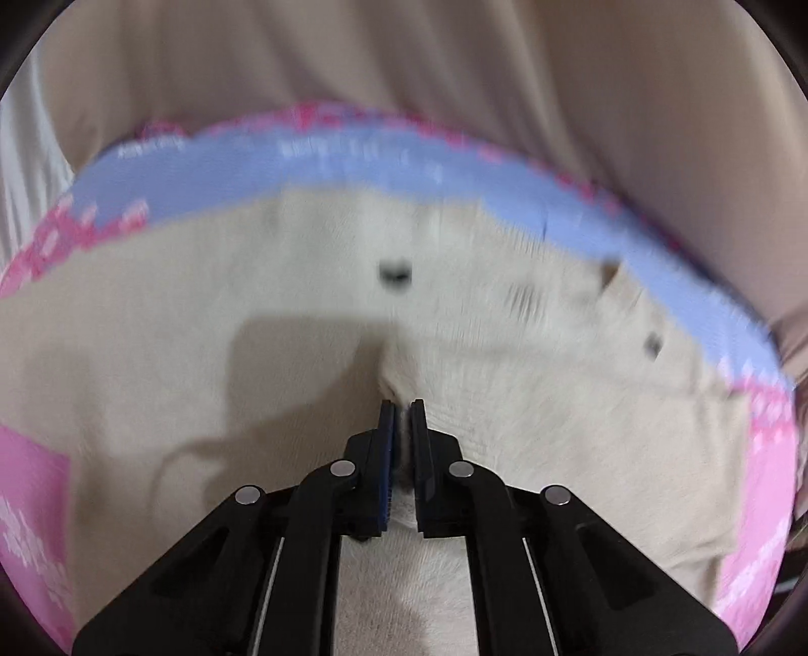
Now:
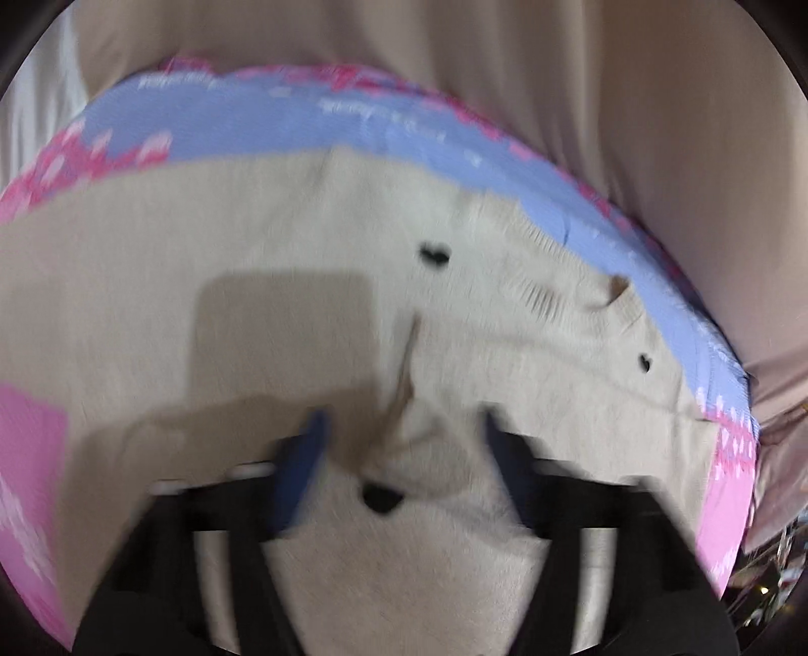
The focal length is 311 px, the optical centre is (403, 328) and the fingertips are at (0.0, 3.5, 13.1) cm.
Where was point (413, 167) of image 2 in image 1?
[366, 193]
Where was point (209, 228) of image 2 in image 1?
[182, 282]
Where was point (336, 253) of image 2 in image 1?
[295, 288]
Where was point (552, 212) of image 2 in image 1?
[527, 208]
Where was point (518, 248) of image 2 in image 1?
[489, 251]
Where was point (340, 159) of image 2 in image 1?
[292, 198]
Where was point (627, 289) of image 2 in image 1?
[618, 273]
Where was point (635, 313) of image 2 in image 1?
[631, 296]
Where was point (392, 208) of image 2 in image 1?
[346, 235]
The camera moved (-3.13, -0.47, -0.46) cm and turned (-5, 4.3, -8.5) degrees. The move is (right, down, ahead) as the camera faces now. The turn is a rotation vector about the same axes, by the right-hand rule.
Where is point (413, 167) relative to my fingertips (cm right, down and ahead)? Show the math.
Match in image 1: (366, 193)
Lens distortion: noticeable, but triangulation still works here
Without the rotation = (366, 193) rotated by (5, -4.3, 8.5) degrees = (364, 152)
Shift in x = 364 - 413 = -49 px
Pixels from centre = 364 - 403 = -39 px
Depth = (focal length * move right - pixels from centre * move ahead) / shift = (311 * (-3.13) - (-39) * (-0.46)) / (-49) = (-973.43 - 17.94) / (-49) = -991.37 / (-49) = 20.2 cm
Right of the camera: about 0.8 cm
Down from the camera: about -11.5 cm
Offset = (right, down, depth) - fingertips = (0.8, -11.5, 20.2) - (0.0, 3.5, 13.1) = (0.8, -15.0, 7.1) cm
Between the fingers? no
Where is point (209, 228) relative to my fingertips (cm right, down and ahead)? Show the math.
Match in image 1: (182, 282)
Lens distortion: too large to triangulate
Estimated depth: about 15.2 cm
Right of the camera: about -11.5 cm
Down from the camera: about -5.9 cm
Offset = (right, down, depth) - fingertips = (-11.5, -5.9, 15.2) - (0.0, 3.5, 13.1) = (-11.5, -9.4, 2.1) cm
Between the fingers? no
